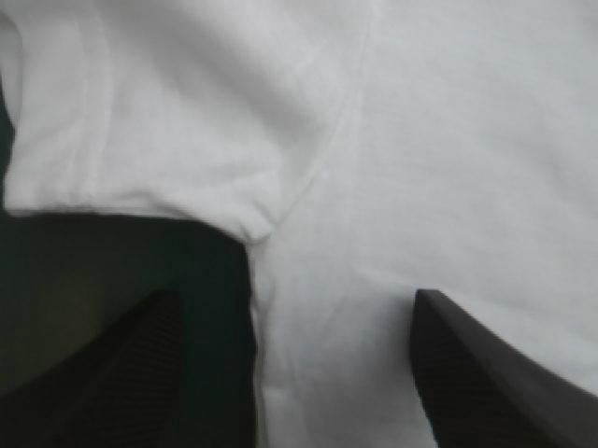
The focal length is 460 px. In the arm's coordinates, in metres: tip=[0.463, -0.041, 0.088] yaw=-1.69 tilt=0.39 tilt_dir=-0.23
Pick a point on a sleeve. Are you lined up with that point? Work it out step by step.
Sleeve: pixel (185, 109)
Going straight down, the gripper lands at: (300, 317)
Error right in the image: about -0.030 m
Error up in the image: about 0.057 m
Image right, in the arm's axes = (cos(yaw), sin(yaw)) = (cos(-1.69), sin(-1.69)) = (-0.119, -0.993)
Image up, in the arm's axes = (-sin(yaw), cos(yaw)) = (0.993, -0.119)
Move = error right * image right + error up * image up = -0.030 * (-0.119, -0.993) + 0.057 * (0.993, -0.119) = (0.060, 0.023) m
New position = tip + move = (0.463, -0.041) + (0.060, 0.023) = (0.523, -0.018) m
Distance to move = sqrt(0.060^2 + 0.023^2) = 0.064 m
Lined up (within 0.02 m)? 0.064 >= 0.02, so no
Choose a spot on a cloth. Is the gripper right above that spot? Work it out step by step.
Cloth: pixel (389, 148)
Going straight down, the gripper lands at: (300, 317)
Error right in the image: about 0.026 m
Error up in the image: about 0.046 m
Image right, in the arm's axes = (cos(yaw), sin(yaw)) = (cos(-1.69), sin(-1.69)) = (-0.119, -0.993)
Image up, in the arm's axes = (-sin(yaw), cos(yaw)) = (0.993, -0.119)
Move = error right * image right + error up * image up = 0.026 * (-0.119, -0.993) + 0.046 * (0.993, -0.119) = (0.043, -0.031) m
New position = tip + move = (0.463, -0.041) + (0.043, -0.031) = (0.506, -0.072) m
Distance to move = sqrt(0.043^2 + (-0.031)^2) = 0.053 m
Lined up (within 0.02 m)? 0.053 >= 0.02, so no
